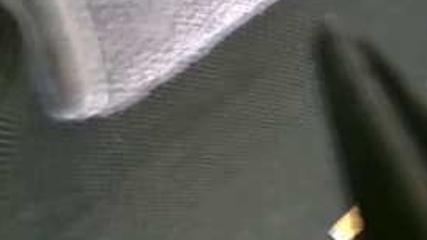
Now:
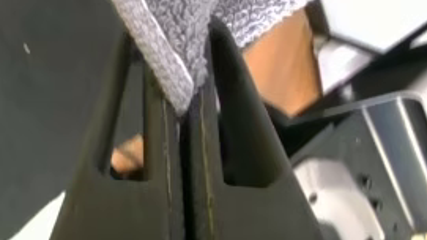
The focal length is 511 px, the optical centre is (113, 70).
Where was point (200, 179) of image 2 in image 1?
on the gripper
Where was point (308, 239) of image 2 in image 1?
on the gripper
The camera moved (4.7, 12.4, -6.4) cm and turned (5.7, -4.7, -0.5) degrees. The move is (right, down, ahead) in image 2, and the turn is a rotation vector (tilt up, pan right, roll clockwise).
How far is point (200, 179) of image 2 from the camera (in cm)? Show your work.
Match in image 1: it moves with the camera, so can't triangulate
Estimated depth ≈ 8.8 cm
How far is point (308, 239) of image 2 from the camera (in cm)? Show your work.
Match in image 1: it moves with the camera, so can't triangulate
Estimated depth ≈ 8.1 cm
